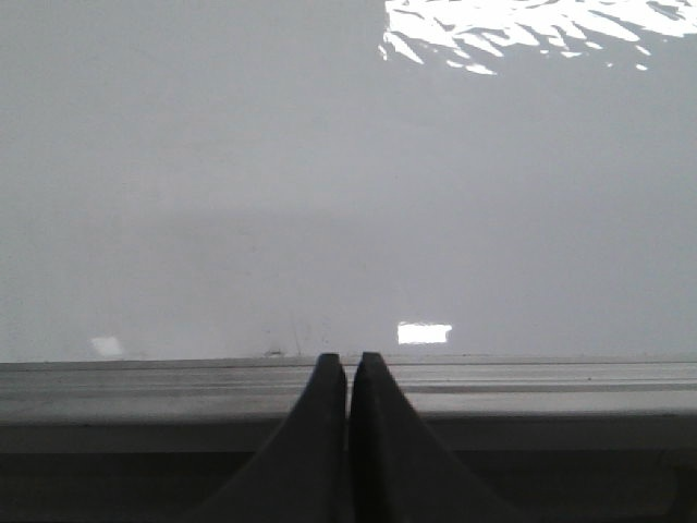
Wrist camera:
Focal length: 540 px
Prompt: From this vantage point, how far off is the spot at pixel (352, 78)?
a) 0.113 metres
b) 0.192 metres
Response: b

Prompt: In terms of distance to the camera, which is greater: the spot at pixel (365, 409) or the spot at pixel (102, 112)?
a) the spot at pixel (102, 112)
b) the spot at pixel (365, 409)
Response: a

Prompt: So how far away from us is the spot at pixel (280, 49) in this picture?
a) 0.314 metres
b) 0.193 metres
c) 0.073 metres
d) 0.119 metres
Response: b

